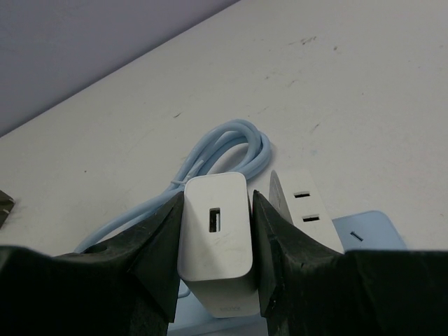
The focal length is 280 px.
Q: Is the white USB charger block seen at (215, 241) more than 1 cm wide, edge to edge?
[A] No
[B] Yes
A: B
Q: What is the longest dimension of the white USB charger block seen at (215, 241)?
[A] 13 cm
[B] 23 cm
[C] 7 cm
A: C
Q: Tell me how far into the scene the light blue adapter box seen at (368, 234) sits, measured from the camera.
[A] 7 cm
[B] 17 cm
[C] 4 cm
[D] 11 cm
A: B
